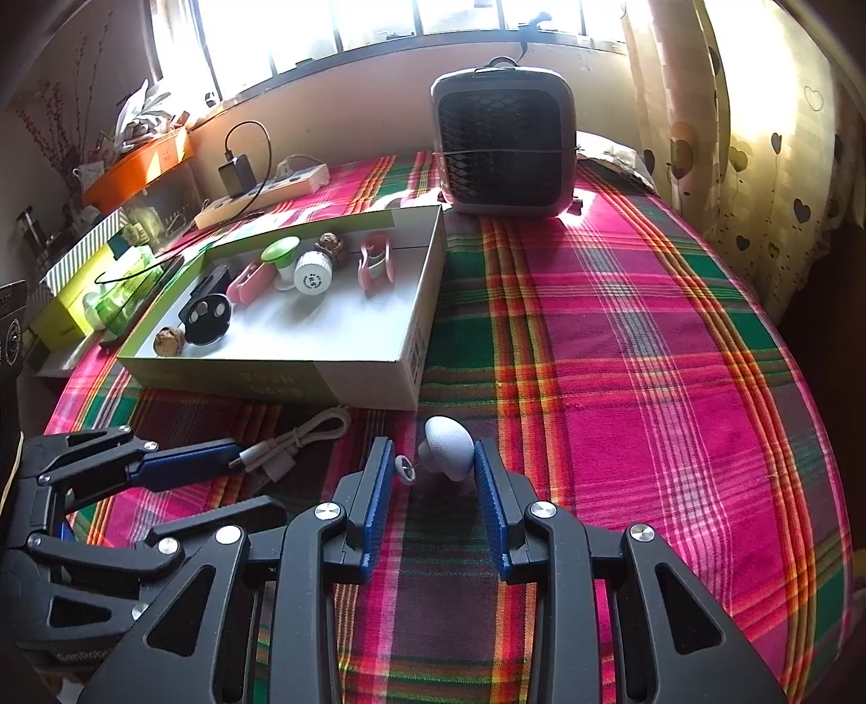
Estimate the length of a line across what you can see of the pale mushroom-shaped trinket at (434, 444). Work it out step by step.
True size ≈ 2.1 cm
Edge pixels: (433, 416), (435, 472)
Size in the image = √((435 - 433)² + (472 - 416)²) = 56 px
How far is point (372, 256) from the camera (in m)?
0.22
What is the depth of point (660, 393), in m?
0.14
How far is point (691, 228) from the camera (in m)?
0.24
